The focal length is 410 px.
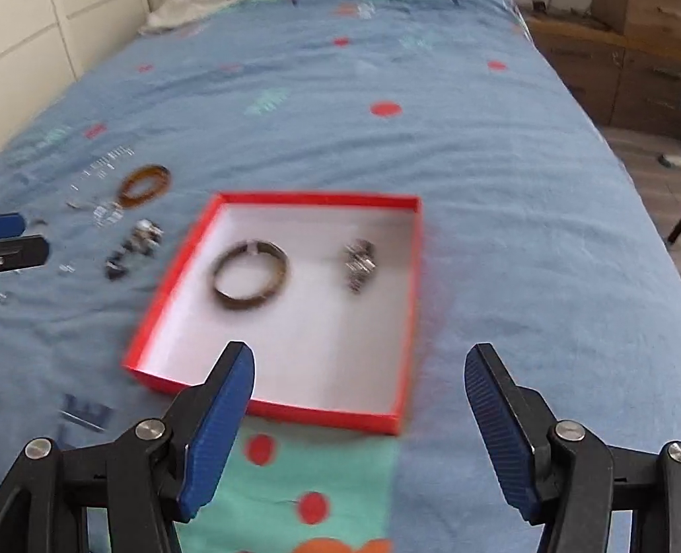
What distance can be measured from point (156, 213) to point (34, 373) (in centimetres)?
23.3

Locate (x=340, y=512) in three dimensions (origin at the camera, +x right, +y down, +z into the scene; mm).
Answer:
(-2, 146, 221)

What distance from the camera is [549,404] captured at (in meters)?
0.243

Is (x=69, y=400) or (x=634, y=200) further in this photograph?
(x=634, y=200)

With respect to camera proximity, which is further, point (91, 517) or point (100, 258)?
point (100, 258)

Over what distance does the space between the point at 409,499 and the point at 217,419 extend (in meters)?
0.182

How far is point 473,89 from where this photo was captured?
59.2cm

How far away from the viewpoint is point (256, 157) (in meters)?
0.497

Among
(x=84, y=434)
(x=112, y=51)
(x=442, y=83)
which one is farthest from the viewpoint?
(x=112, y=51)

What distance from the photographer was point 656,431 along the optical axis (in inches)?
8.25

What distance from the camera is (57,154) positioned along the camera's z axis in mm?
618

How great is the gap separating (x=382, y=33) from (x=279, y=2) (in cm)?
61.7

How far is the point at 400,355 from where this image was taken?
0.965 ft

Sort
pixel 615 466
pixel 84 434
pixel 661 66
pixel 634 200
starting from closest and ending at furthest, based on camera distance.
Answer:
pixel 615 466 < pixel 84 434 < pixel 634 200 < pixel 661 66

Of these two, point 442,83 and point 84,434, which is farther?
point 442,83

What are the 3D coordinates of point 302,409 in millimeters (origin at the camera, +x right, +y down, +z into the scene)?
(-24, 84, 246)

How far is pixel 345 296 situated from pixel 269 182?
0.191 meters

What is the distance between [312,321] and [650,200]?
134.9 centimetres

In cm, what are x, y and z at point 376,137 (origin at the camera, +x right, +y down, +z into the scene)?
(4.5, -17.8, 49.9)

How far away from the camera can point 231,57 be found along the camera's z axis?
2.709ft

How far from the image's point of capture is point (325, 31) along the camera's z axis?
0.897 meters

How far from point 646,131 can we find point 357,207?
5.693ft

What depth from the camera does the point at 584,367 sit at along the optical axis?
0.256m
